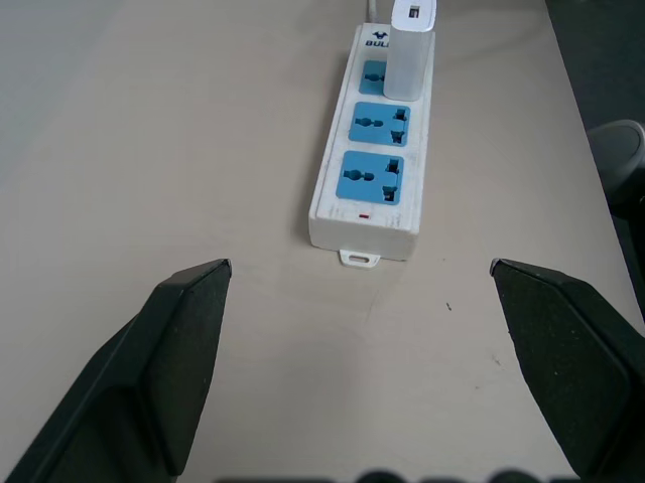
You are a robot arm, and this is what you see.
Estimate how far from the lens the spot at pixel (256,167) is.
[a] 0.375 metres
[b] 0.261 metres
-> [b] 0.261 metres
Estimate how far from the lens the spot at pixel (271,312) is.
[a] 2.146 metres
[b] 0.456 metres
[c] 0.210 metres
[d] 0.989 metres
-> [c] 0.210 metres
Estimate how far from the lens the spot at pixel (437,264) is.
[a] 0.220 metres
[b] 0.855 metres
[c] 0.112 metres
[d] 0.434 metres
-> [a] 0.220 metres
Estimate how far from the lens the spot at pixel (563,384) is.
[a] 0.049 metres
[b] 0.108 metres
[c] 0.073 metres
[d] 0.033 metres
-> [c] 0.073 metres
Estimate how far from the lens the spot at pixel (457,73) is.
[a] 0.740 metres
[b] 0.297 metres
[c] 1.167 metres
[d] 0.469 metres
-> [b] 0.297 metres
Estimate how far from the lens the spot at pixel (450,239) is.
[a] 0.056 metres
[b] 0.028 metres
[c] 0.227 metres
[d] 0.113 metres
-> [c] 0.227 metres
